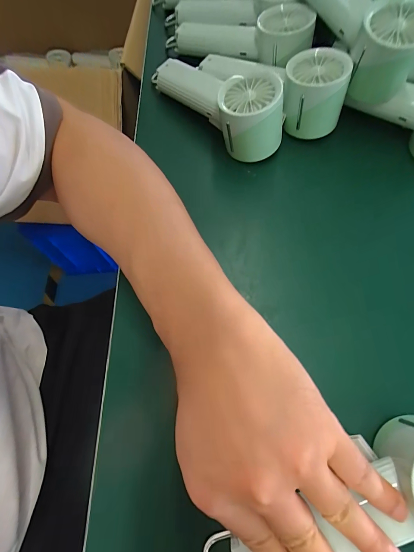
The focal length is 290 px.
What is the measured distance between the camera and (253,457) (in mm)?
142

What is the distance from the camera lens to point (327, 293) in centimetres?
36.8

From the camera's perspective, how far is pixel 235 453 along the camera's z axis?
0.474 ft

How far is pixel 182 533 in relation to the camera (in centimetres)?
24.7

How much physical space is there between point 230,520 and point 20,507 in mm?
243

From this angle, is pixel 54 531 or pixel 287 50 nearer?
pixel 287 50

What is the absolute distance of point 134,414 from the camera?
27.4 centimetres

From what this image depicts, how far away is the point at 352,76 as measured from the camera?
0.911ft

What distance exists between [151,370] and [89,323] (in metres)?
0.23

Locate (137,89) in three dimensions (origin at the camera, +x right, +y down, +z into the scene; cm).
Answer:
(-10.5, -28.4, 44.1)

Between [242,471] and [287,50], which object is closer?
[242,471]

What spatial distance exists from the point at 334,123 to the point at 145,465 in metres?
0.40

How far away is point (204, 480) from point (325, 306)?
10.84 inches

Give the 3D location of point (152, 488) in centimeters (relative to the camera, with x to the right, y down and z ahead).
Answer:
(-5.0, 19.1, 26.2)

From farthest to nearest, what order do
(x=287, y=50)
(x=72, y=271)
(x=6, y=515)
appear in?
(x=72, y=271), (x=287, y=50), (x=6, y=515)

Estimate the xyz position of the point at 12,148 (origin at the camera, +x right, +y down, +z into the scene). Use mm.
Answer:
(-150, -98, 223)

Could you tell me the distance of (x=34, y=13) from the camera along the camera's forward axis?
2.353 feet

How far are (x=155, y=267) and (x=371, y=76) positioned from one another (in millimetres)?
275

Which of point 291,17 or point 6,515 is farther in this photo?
point 291,17

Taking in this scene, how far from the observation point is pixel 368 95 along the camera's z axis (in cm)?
29.4

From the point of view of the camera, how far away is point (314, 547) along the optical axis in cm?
15.6

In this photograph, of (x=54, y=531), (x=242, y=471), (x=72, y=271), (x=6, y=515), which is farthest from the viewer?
(x=72, y=271)

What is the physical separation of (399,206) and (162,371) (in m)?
0.32
